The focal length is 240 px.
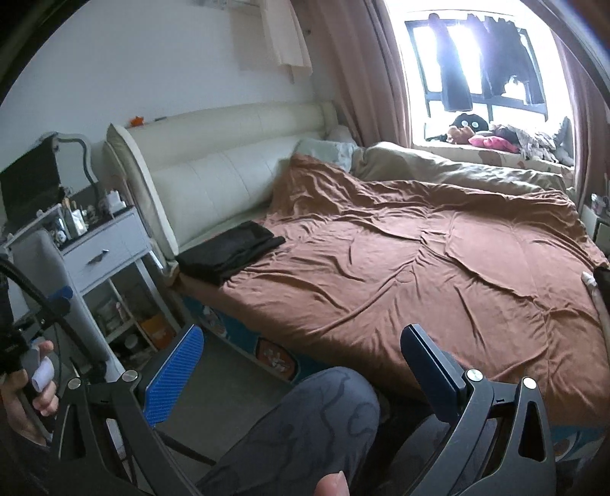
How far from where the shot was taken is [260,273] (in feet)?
2.240

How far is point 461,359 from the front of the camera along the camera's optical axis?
30.0 centimetres

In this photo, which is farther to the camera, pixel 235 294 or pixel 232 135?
pixel 232 135

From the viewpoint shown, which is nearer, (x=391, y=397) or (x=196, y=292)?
(x=391, y=397)

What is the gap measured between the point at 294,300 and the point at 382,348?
0.782 feet

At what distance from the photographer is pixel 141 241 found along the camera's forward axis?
706mm

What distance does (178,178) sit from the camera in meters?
0.909

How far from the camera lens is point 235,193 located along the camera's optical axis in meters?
1.140

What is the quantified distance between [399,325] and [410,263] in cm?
20.9

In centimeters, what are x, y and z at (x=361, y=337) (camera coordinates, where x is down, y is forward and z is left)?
(14.8, 41.0, -11.1)

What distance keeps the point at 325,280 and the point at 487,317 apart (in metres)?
0.389

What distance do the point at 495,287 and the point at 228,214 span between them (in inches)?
43.46

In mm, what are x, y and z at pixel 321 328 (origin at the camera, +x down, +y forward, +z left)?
(140, 452, -42)

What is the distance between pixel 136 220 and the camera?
0.681 meters

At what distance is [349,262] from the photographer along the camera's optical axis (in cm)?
62.8

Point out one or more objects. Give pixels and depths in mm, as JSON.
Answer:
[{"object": "white bedside table", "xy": [103, 247], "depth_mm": 590}, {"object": "brown bedspread", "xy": [419, 267], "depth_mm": 537}, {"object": "folded black garment", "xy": [232, 252], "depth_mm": 735}]

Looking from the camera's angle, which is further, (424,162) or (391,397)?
(424,162)

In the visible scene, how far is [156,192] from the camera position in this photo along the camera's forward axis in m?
0.828
